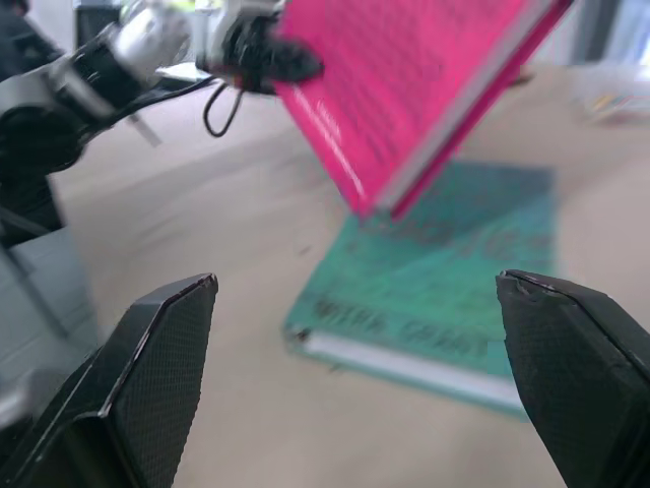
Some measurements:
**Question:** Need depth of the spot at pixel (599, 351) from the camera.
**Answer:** I'd estimate 6.4 centimeters.

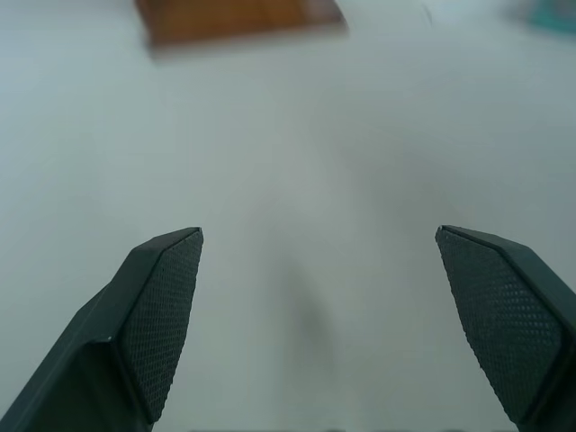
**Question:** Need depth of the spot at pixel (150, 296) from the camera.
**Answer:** I'd estimate 6.7 centimeters.

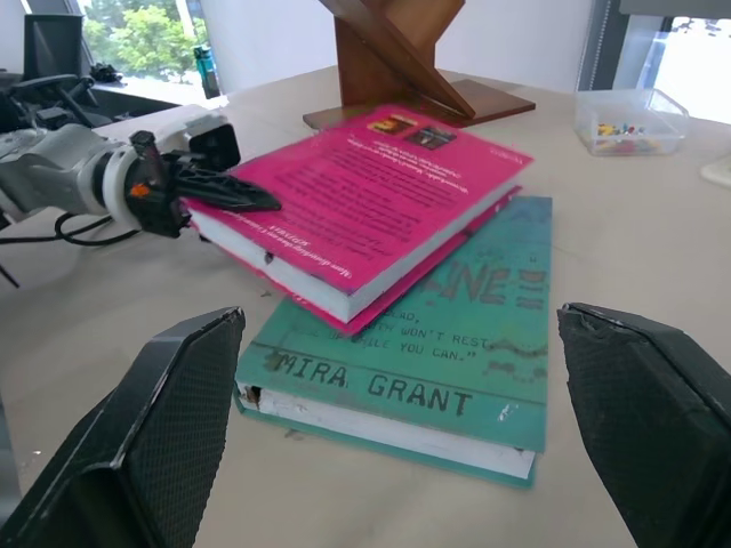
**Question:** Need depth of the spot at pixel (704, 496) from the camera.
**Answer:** I'd estimate 5.8 centimeters.

